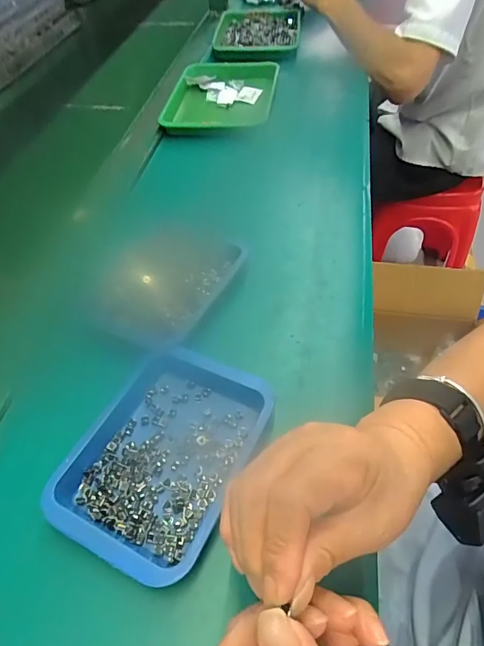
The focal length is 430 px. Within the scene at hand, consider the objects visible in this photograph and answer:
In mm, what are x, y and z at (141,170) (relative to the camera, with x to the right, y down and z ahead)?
(-146, -221, 618)

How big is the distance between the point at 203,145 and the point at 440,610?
59.3 centimetres

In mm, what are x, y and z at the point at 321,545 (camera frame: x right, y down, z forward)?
(35, 98, 188)

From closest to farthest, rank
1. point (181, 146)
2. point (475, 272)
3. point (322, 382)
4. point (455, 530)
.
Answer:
point (455, 530), point (322, 382), point (181, 146), point (475, 272)

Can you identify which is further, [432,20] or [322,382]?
[432,20]

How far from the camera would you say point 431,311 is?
1.09 metres

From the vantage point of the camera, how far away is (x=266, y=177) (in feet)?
1.79

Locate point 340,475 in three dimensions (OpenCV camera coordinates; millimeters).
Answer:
(43, 67, 186)

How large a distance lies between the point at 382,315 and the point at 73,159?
814mm

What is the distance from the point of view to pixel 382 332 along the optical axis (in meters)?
1.17

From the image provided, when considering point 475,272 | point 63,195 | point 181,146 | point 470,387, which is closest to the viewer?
point 470,387

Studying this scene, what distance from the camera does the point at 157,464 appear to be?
31.6 centimetres

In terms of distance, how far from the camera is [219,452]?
1.048 feet

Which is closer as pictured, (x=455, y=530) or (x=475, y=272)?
(x=455, y=530)

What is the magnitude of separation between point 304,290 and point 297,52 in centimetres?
58.9

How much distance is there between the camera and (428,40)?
2.282 ft

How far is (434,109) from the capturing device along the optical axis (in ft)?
3.02

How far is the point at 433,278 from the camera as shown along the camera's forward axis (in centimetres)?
104.2

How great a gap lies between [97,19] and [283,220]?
1.10 metres

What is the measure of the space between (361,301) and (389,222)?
76.2 cm

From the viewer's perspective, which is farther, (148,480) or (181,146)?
(181,146)

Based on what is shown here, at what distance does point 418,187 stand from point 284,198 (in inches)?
24.85

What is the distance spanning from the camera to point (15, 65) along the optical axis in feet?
2.83
